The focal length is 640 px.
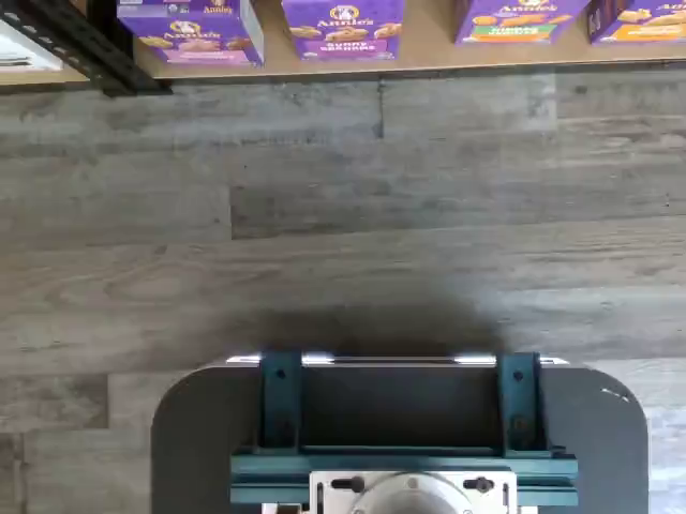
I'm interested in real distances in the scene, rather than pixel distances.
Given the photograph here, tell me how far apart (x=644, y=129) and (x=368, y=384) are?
2.047 ft

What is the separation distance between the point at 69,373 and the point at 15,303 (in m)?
0.135

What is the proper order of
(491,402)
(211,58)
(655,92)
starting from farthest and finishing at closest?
(655,92)
(211,58)
(491,402)

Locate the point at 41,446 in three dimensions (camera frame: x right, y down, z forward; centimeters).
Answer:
(-47.4, 27.0, 99.3)

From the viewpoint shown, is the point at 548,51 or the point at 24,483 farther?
the point at 24,483

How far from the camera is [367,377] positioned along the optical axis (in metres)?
0.656

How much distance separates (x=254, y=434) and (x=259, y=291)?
37.0 cm

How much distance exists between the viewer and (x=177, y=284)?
0.992 metres

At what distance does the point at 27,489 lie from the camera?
3.252 ft

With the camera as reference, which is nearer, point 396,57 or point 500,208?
point 396,57

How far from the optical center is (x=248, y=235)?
0.989 m

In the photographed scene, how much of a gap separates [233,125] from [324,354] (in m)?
0.378

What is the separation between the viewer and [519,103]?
0.982 meters

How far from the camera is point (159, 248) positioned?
994 mm

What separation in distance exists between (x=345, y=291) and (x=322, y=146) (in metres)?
0.226

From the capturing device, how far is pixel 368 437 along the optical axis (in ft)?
2.143

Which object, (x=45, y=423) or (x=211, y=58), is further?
(x=45, y=423)

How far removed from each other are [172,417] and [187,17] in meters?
0.437

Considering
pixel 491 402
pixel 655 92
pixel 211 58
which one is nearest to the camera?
pixel 491 402

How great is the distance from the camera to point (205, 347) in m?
0.990

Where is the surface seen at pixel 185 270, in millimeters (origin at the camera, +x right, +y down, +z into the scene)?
(-255, 3, 992)

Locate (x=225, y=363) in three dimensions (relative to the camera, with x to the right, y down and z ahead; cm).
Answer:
(-13.1, 9.8, 66.9)

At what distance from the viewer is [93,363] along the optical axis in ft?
3.260
